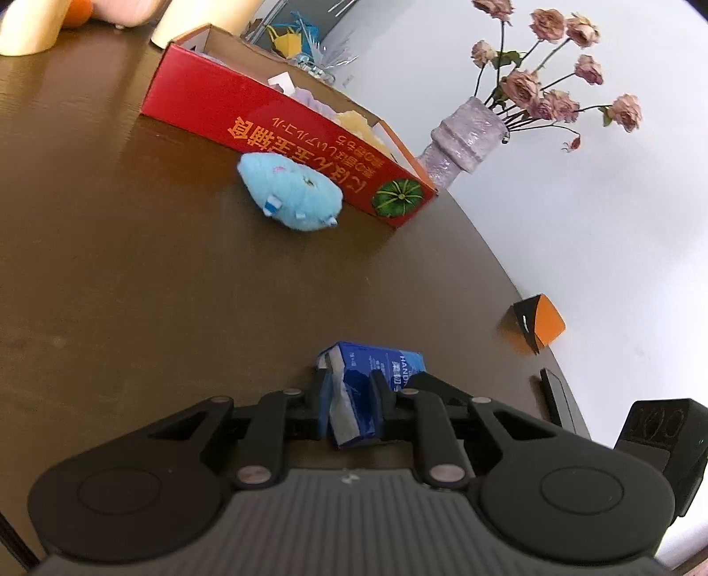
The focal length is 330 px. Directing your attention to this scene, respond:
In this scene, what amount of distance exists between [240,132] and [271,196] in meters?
0.096

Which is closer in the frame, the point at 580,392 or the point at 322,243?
the point at 322,243

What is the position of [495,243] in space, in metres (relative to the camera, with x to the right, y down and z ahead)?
(0.377, -0.137, 0.804)

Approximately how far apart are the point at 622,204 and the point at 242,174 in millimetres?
767

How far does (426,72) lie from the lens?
1.202 m

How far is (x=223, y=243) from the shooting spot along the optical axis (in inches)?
7.83

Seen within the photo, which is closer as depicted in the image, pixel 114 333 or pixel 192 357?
pixel 114 333

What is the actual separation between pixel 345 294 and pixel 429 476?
0.199 meters

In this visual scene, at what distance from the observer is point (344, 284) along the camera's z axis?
25.9 cm

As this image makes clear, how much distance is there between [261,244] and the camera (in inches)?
8.75

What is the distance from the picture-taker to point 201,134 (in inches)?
9.93

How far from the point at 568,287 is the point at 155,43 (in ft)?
3.015

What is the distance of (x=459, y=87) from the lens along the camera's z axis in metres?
1.038

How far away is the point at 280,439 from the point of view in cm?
7.0

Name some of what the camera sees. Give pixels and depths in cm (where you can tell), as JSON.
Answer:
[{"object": "long red cardboard box", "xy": [283, 129], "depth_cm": 27.0}, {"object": "dark brown wooden table", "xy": [133, 266], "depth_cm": 14.3}, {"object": "blue tissue pack", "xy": [376, 363]}, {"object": "light blue plush toy", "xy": [292, 195], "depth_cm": 22.7}]

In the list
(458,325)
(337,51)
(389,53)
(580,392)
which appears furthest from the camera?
(337,51)

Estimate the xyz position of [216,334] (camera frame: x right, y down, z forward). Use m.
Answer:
(-0.068, 0.020, 0.156)

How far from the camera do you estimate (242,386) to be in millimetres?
148
